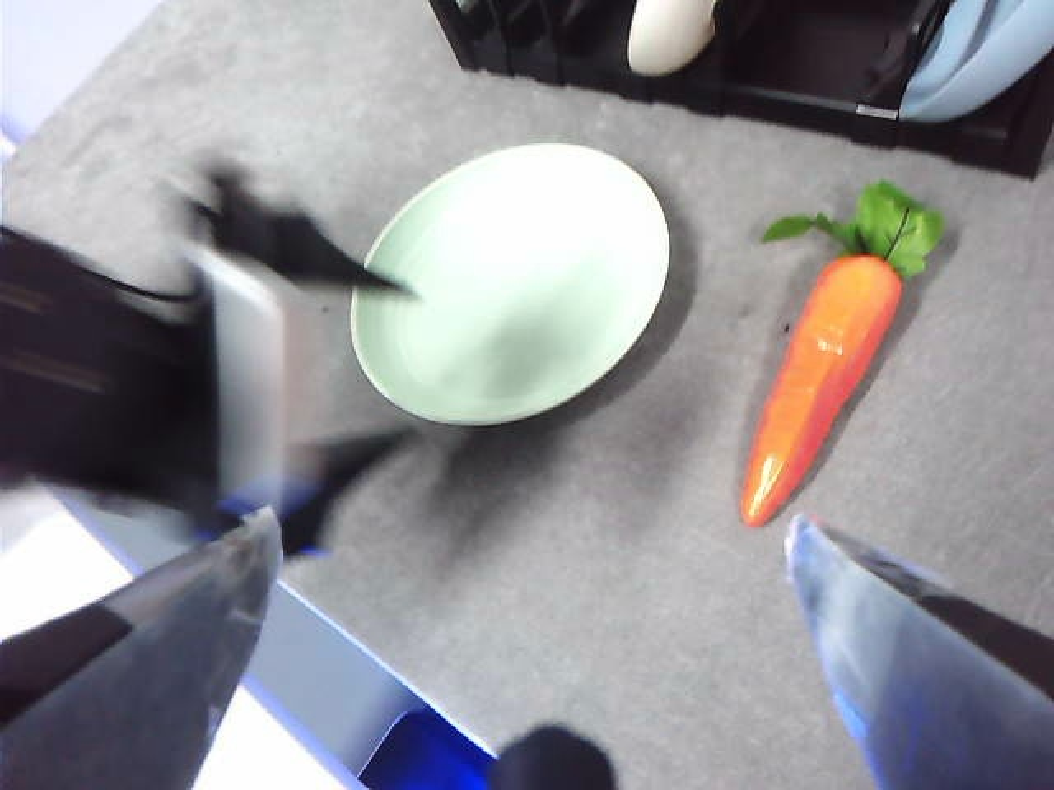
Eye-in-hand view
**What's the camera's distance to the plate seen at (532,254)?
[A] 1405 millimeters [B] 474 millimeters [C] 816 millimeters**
B

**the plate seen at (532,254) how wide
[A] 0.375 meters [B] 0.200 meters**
B

